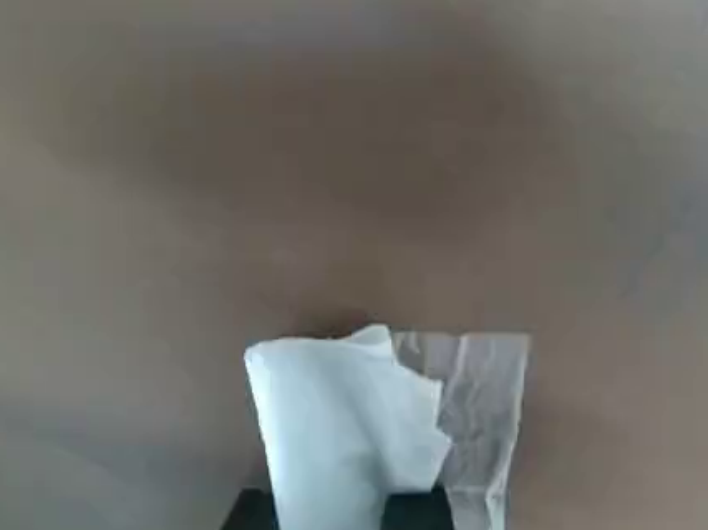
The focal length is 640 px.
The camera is 0.129 meters above the floor.
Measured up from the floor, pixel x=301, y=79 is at 0.000 meters.
